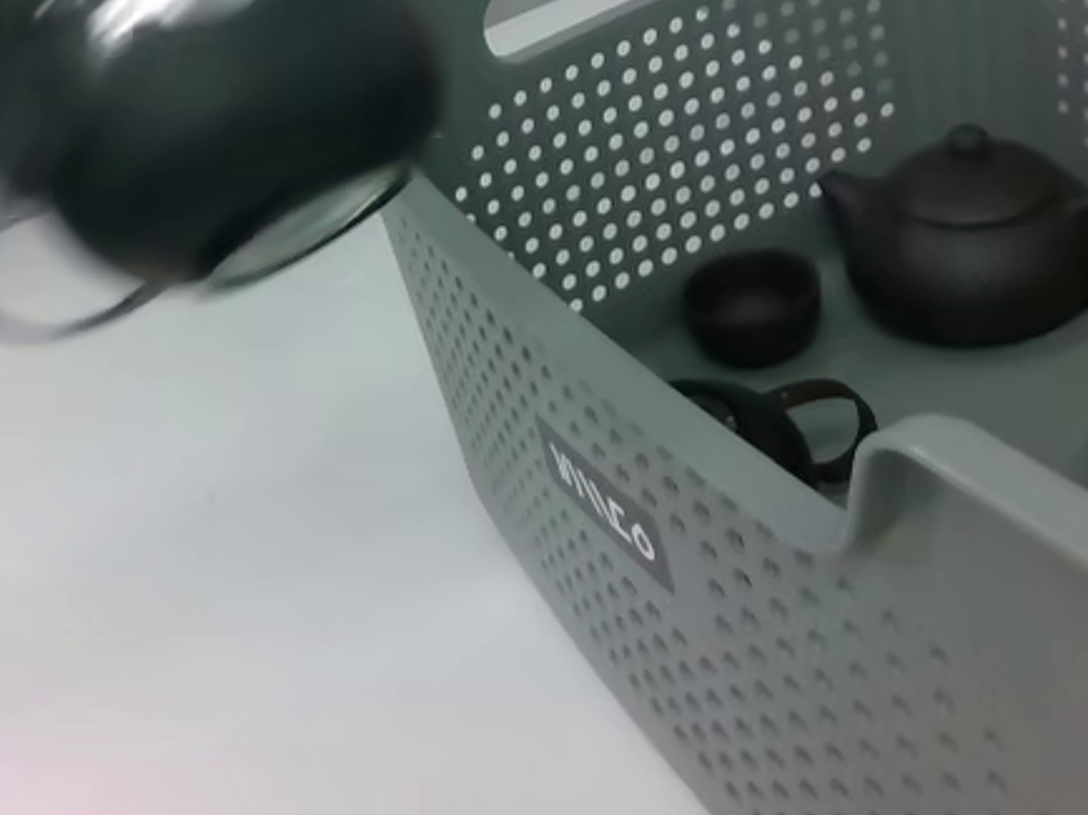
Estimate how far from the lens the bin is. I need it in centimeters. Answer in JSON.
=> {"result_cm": 19.9}
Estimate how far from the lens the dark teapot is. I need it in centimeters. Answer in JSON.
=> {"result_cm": 49.1}
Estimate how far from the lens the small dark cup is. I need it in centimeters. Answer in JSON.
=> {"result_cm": 53.4}
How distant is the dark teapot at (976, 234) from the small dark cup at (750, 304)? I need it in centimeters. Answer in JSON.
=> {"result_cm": 7.9}
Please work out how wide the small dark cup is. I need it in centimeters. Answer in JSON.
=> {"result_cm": 4.7}
